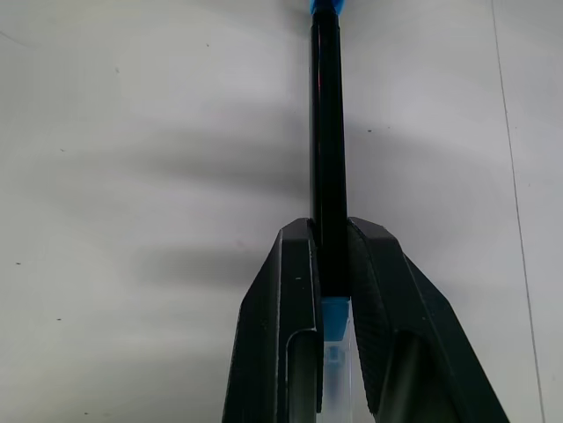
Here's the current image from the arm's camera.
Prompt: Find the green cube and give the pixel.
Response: The camera can't see the green cube from here.

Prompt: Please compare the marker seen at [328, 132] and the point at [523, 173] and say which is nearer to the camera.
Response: the marker seen at [328, 132]

